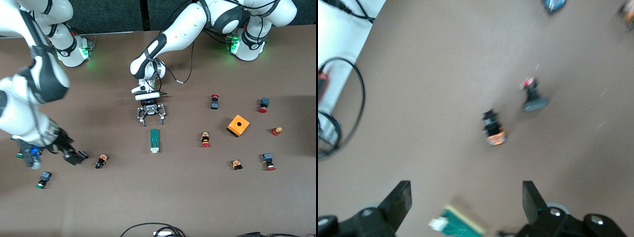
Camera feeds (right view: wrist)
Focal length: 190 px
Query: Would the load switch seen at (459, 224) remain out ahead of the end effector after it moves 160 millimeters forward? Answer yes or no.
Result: Yes
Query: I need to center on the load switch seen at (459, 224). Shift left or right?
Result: left
